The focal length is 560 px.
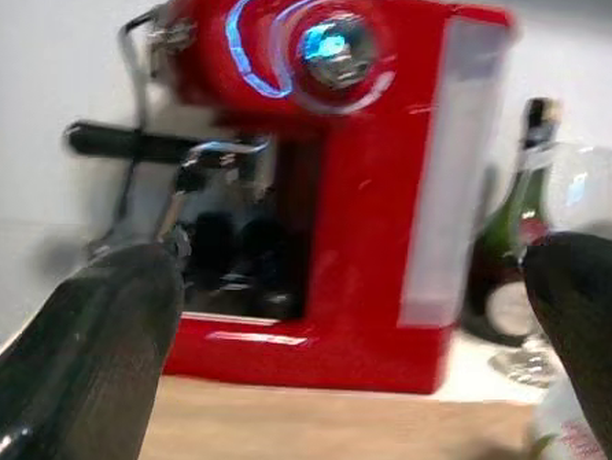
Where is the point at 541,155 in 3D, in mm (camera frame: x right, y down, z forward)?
(219, -69, 510)

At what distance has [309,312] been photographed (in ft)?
1.279

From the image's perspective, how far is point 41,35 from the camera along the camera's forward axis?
0.502 metres

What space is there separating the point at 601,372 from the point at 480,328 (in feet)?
1.522

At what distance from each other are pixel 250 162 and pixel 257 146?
4.1 centimetres

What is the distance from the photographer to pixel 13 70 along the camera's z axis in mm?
506

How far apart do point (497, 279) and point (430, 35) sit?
255 mm

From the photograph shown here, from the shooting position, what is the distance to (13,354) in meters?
0.064

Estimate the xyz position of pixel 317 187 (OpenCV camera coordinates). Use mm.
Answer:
(8, -29, 381)

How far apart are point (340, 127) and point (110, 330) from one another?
0.301 metres

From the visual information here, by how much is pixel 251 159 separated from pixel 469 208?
0.543ft

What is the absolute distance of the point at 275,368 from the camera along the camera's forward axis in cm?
37.9

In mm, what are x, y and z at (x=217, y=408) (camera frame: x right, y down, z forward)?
(-52, 104, 331)

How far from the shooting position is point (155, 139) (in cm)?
42.2

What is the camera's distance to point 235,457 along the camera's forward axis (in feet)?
0.942

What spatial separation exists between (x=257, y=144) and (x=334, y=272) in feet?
0.341

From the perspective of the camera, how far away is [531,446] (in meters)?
0.271

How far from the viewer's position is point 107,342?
69 millimetres
